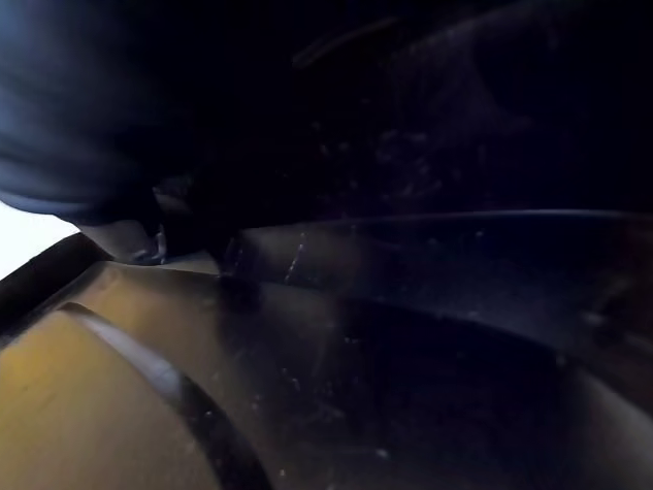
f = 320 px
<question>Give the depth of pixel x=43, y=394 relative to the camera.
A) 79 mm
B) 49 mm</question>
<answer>A</answer>
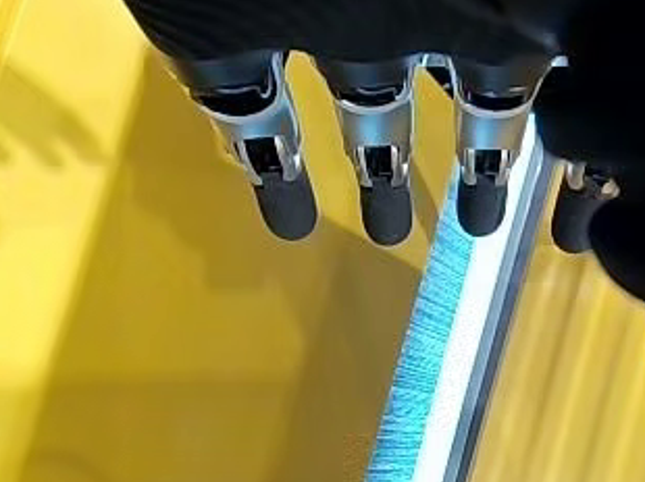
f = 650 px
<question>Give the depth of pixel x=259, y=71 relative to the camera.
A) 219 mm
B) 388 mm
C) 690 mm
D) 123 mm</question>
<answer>D</answer>
